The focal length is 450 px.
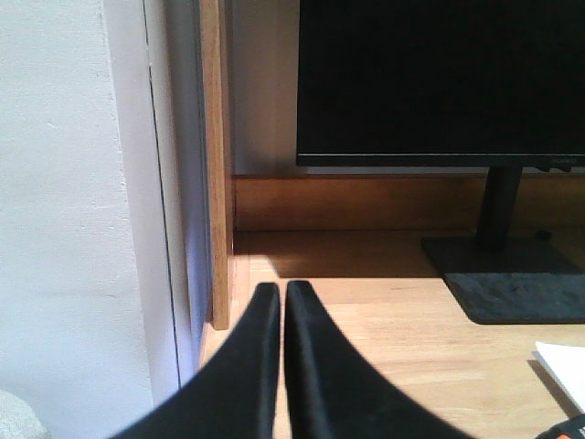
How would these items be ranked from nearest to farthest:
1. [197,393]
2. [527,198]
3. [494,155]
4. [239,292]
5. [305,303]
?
[197,393] < [305,303] < [494,155] < [239,292] < [527,198]

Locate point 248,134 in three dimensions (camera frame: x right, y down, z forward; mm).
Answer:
(-39, -91, 616)

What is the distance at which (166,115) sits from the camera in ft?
1.403

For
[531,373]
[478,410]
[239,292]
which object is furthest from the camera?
[239,292]

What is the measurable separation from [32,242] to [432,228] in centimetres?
51.0

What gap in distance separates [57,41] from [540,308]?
1.660 ft

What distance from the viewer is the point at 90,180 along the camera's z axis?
357 millimetres

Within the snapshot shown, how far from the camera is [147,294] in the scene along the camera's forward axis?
418 millimetres

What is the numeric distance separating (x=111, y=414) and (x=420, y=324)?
0.319m

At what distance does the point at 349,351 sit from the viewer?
83mm

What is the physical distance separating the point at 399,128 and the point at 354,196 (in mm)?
208

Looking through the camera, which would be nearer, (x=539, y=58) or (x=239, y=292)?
(x=539, y=58)

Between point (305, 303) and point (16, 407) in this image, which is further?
point (16, 407)

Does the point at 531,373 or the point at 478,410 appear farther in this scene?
the point at 531,373

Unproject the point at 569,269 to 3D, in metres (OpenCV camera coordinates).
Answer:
(0.354, 0.082, 0.547)

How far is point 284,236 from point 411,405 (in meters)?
0.568

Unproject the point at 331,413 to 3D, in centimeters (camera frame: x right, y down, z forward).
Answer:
(0.8, 2.9, 6.3)

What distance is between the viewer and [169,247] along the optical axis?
0.451 m

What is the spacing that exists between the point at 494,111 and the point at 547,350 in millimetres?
221

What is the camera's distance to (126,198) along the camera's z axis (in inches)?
14.40

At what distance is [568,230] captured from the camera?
660 mm

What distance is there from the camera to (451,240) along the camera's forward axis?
0.612 m

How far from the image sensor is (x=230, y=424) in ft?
0.198
